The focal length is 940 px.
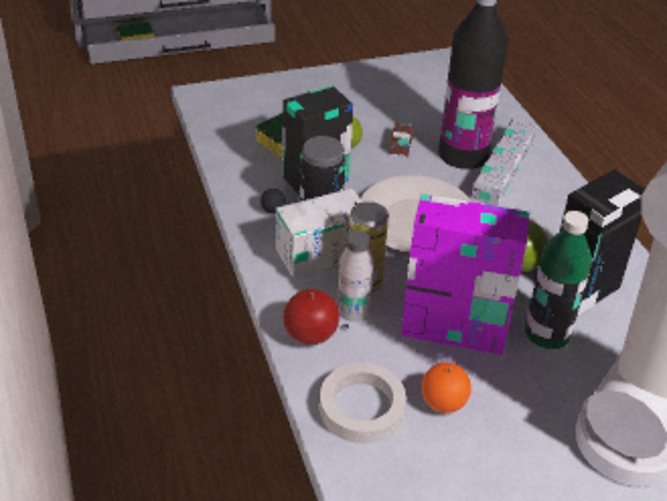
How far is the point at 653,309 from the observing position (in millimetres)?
999

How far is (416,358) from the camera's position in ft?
4.193

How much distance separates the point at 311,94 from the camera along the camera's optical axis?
1.466 meters

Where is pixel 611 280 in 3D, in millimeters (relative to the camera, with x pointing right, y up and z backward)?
(401, -44, -1352)

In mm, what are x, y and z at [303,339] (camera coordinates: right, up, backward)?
(-39, -116, -1256)

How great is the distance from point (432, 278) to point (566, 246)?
6.92 inches

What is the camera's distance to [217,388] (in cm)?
207.6

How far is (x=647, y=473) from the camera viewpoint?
111.9cm

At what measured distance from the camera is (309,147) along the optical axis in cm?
140.0

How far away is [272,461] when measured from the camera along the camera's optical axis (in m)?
1.944

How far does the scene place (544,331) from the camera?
50.36 inches

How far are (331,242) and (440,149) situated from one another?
1.116ft

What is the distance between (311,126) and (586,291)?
0.475m

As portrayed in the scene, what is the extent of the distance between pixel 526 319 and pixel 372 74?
673 millimetres

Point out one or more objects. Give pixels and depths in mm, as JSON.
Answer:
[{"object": "box", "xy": [315, 232], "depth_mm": 1340}, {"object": "jar", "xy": [321, 167], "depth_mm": 1389}]
